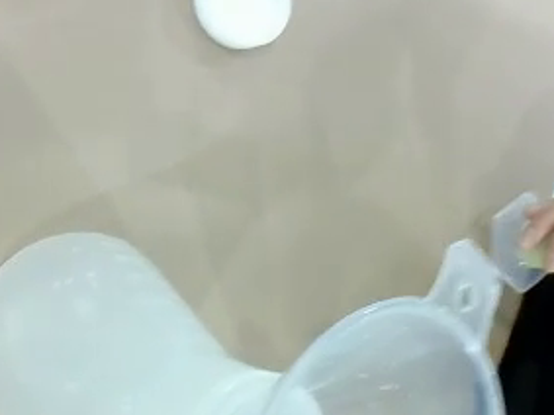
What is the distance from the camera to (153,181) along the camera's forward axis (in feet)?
1.158

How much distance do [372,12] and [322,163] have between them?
10.4 cm

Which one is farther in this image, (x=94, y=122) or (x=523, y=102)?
(x=523, y=102)

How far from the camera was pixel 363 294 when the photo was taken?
44.3 cm

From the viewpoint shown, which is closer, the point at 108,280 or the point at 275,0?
the point at 108,280

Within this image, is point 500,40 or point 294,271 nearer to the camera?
point 294,271

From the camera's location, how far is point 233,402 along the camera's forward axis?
188 millimetres

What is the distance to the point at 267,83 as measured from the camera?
1.282 feet

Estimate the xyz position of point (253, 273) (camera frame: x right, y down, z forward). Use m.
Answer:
(-0.013, 0.036, 0.392)

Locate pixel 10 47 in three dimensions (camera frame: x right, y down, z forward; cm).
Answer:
(-12.1, -7.6, 30.7)

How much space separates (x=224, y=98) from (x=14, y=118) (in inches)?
4.46

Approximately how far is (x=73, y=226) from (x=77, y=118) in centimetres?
5.2

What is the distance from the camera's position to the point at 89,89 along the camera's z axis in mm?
331

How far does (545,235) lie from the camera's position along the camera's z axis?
0.433m

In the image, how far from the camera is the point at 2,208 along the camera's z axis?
0.309 m

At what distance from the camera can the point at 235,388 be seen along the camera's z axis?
0.194 metres

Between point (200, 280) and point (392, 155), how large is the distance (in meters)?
0.155
